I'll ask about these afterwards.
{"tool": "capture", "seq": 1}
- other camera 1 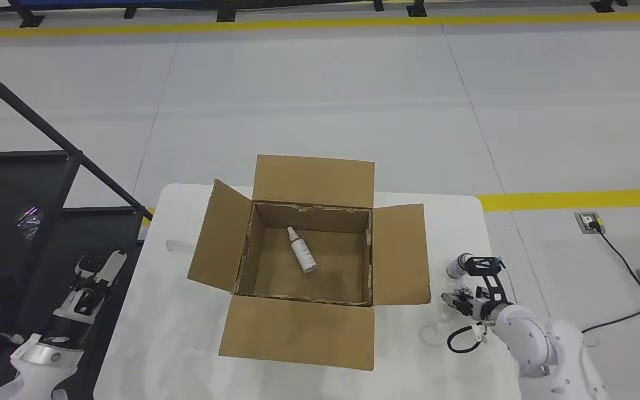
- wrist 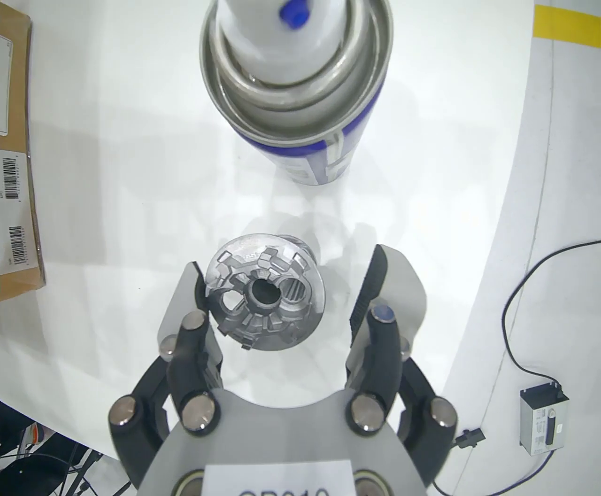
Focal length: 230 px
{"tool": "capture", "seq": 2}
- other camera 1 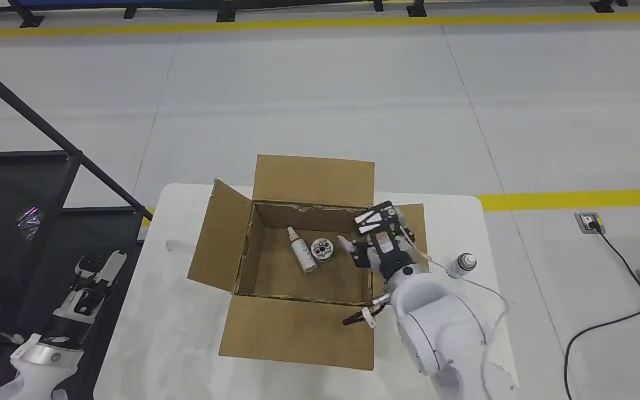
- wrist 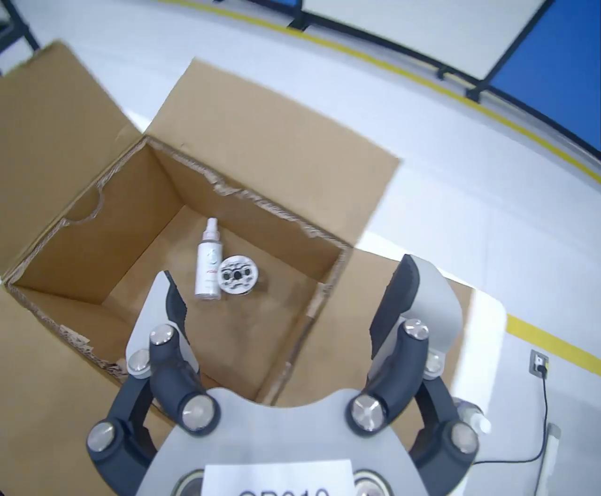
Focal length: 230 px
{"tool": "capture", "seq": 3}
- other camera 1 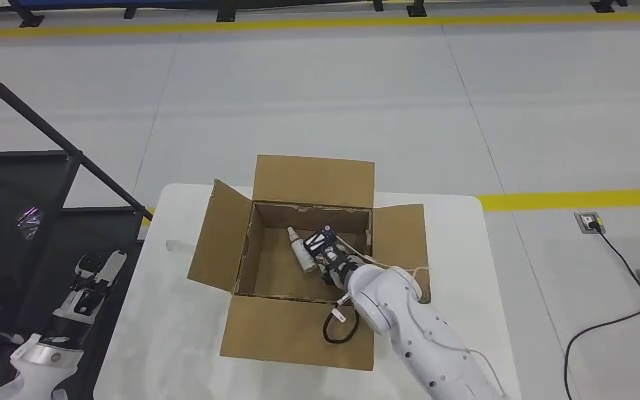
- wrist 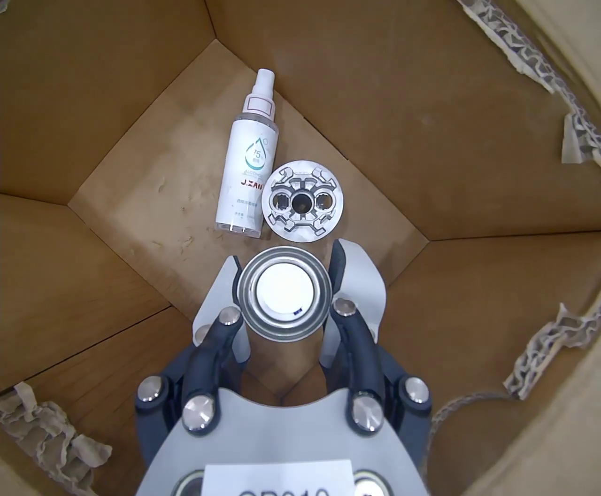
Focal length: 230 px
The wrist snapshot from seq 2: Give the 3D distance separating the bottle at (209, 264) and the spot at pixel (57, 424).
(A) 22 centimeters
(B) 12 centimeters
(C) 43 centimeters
A
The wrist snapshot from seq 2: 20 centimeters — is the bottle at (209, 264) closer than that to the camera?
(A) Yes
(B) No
B
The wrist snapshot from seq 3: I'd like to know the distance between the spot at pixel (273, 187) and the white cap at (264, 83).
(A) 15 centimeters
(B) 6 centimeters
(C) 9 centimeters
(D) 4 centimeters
C
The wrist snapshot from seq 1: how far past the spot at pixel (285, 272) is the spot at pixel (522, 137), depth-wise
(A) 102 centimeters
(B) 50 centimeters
B
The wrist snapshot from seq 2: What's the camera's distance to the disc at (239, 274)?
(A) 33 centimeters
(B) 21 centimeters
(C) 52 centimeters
A
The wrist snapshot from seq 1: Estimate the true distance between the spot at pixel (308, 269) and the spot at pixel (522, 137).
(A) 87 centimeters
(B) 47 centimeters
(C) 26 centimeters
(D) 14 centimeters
A
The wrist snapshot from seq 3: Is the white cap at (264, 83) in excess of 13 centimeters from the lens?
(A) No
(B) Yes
B
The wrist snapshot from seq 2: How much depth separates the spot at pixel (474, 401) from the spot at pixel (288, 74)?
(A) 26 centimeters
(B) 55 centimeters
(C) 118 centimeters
C
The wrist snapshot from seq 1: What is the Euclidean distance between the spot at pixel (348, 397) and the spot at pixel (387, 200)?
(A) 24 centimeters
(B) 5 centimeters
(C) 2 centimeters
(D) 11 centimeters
D
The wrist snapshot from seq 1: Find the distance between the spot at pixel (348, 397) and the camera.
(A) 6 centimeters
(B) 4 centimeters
A
